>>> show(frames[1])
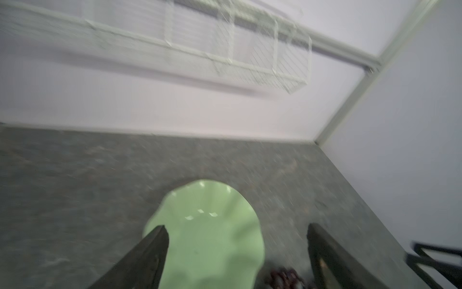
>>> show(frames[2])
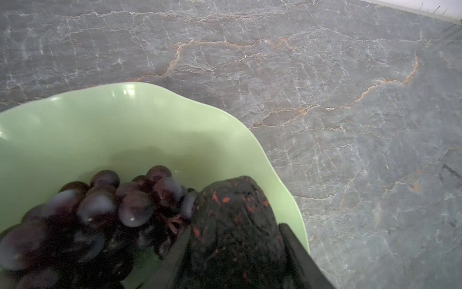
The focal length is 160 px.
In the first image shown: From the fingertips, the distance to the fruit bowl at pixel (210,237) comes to 31 centimeters.
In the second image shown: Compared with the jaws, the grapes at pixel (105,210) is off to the left.
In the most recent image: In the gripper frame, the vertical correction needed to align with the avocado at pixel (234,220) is 3 centimeters up.
